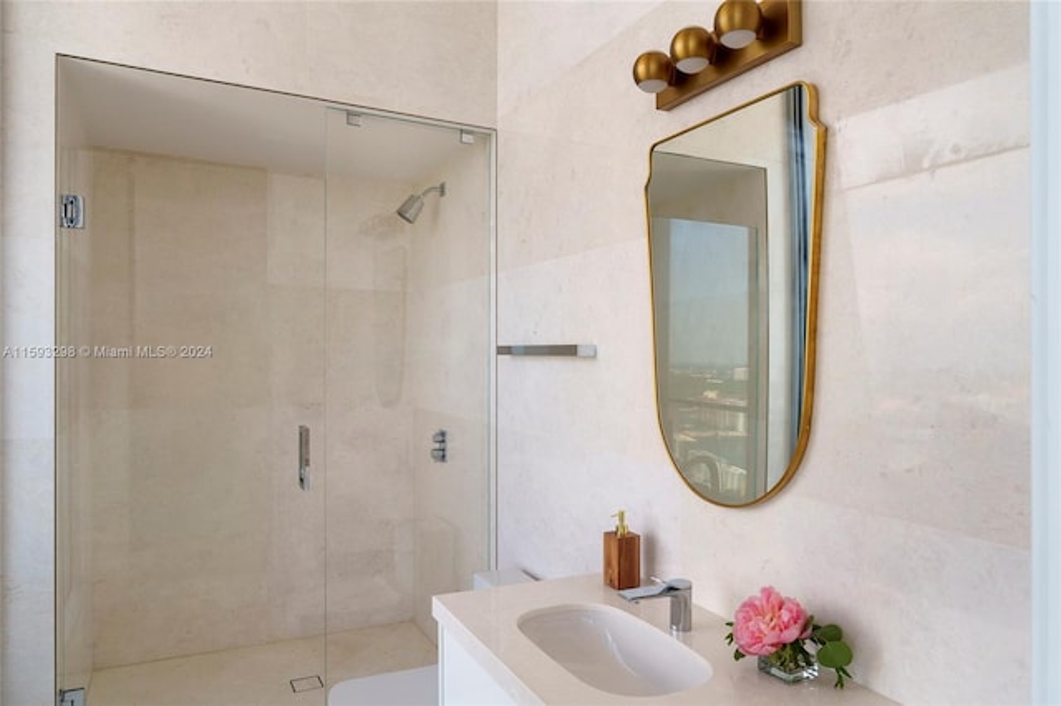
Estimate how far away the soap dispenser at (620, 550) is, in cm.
173.1
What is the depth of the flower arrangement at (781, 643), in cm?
120.0
